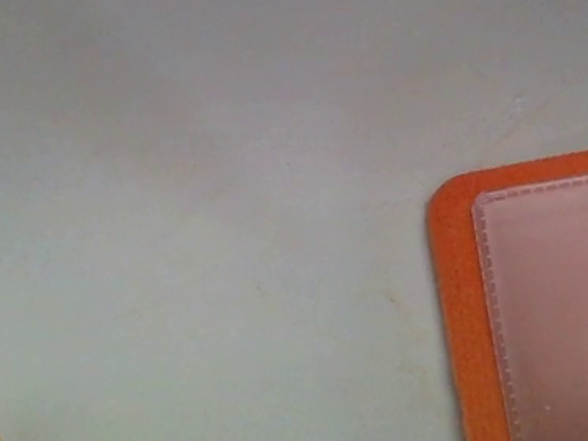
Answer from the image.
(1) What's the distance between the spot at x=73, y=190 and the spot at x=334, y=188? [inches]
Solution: About 1.8 inches
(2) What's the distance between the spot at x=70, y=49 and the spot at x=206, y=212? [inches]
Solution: About 1.5 inches
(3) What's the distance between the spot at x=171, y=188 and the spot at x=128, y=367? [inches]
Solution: About 1.3 inches
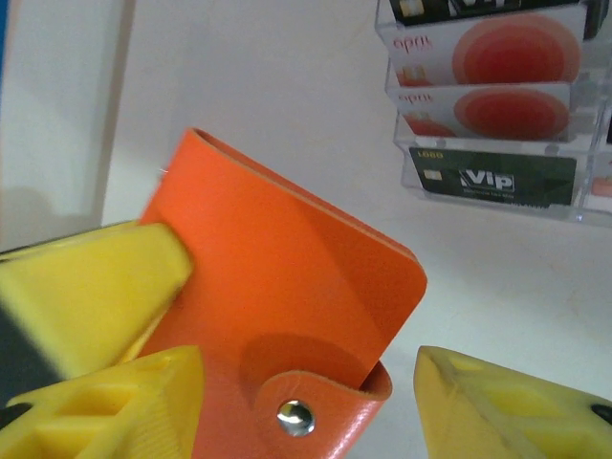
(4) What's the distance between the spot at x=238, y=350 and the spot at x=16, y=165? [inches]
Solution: About 23.3 inches
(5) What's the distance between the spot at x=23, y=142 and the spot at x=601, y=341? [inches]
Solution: About 26.4 inches
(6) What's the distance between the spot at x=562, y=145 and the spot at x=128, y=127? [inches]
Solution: About 20.6 inches
